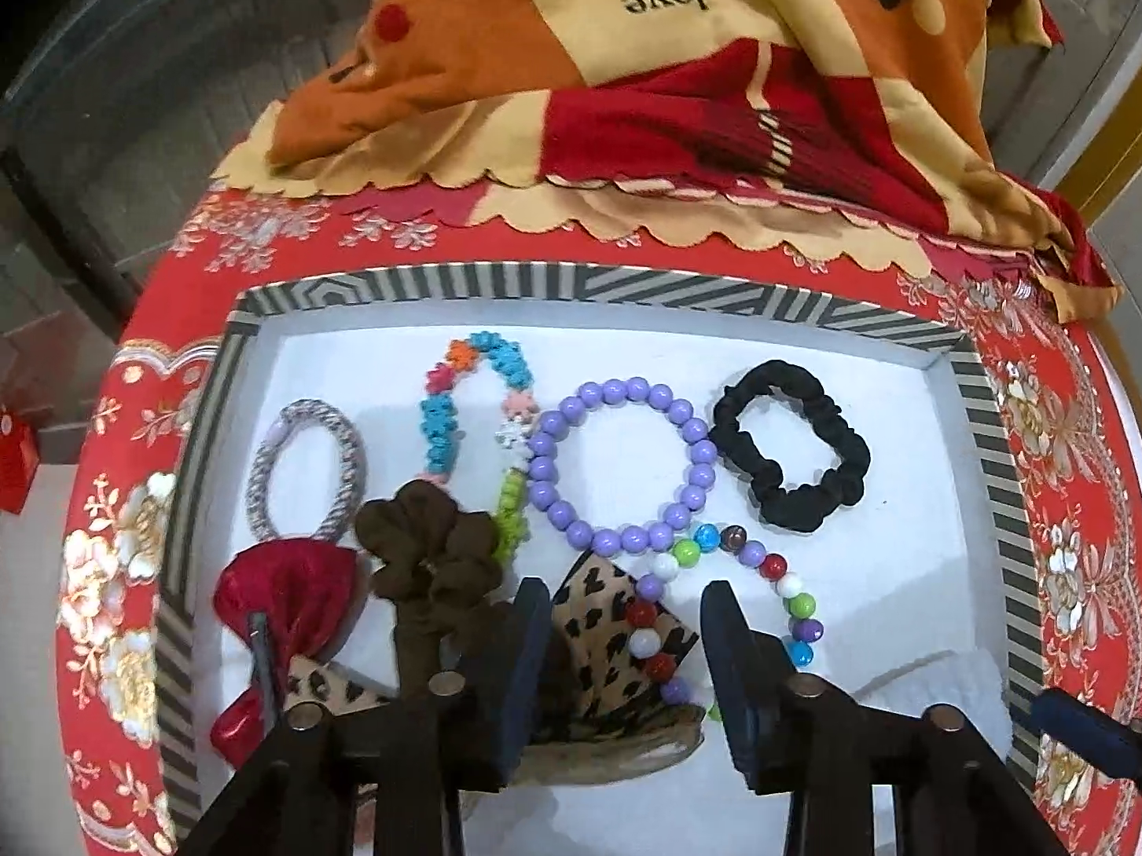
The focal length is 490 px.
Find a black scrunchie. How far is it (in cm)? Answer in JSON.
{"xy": [796, 510], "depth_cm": 16.9}
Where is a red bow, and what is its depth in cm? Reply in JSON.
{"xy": [299, 582], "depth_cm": 13.3}
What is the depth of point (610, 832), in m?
0.13
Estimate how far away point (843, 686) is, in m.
0.16
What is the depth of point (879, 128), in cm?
23.4
